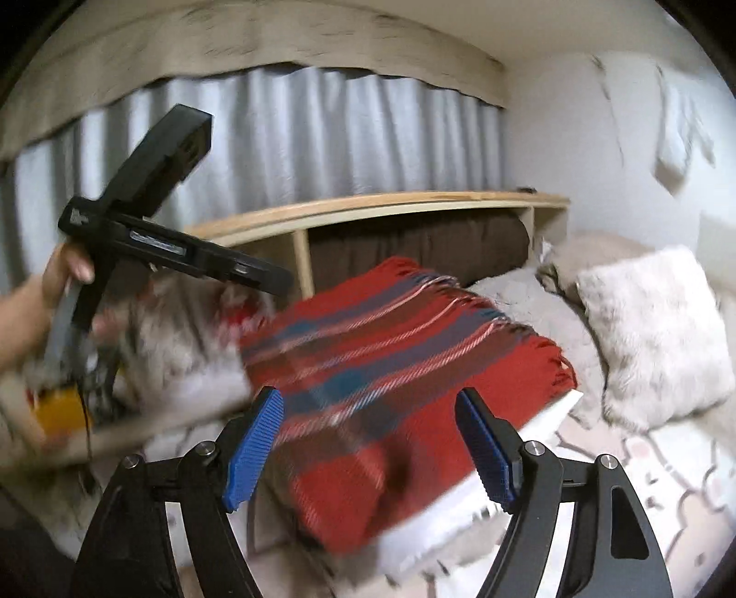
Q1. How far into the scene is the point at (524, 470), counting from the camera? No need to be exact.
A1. roughly 63 mm

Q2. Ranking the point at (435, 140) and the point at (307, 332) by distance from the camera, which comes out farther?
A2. the point at (435, 140)

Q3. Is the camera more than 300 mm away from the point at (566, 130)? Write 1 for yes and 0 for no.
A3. 1

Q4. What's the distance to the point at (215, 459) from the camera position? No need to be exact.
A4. roughly 65 mm

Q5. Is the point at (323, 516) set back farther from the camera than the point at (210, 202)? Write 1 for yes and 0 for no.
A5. 0

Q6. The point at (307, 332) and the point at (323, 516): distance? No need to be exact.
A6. roughly 174 mm

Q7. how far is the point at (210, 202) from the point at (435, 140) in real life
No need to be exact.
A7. roughly 707 mm

